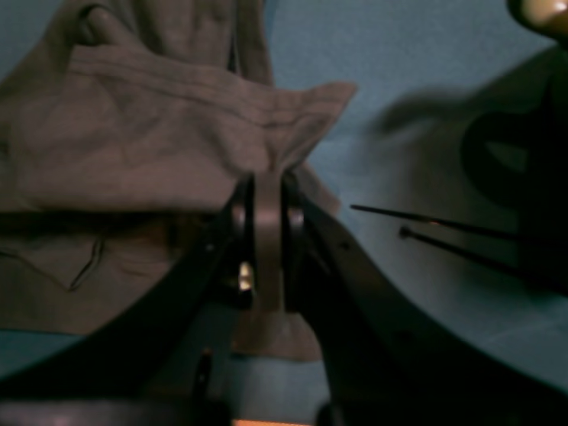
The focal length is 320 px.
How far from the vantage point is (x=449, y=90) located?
0.550 feet

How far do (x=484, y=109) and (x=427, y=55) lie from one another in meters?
0.040

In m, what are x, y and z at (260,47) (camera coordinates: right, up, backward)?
(-0.013, 0.091, -0.178)

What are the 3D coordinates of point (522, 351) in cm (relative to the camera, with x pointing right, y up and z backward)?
(12.3, -7.2, -16.8)

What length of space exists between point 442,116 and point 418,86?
2.0 centimetres

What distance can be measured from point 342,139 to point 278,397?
15.8cm

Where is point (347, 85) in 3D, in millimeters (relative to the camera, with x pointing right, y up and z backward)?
(32, 66, -168)

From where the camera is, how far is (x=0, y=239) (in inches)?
7.98

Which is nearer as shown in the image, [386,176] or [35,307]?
[386,176]

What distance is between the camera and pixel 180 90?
6.42 inches

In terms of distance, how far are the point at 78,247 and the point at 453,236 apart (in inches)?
8.46

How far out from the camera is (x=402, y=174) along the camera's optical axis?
0.572ft

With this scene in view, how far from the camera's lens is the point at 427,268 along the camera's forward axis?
0.175 meters

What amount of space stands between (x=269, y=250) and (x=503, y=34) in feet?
0.539

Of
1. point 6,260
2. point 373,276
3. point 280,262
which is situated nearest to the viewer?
point 373,276

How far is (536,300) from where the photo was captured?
166 millimetres

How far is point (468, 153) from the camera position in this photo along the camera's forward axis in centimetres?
16.8

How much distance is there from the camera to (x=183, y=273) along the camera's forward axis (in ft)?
0.239

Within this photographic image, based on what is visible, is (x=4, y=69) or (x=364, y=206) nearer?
(x=364, y=206)

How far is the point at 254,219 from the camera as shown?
0.096 metres

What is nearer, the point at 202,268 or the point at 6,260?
the point at 202,268

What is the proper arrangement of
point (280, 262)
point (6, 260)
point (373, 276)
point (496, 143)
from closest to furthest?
1. point (373, 276)
2. point (280, 262)
3. point (496, 143)
4. point (6, 260)

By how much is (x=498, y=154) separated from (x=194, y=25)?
0.175 m
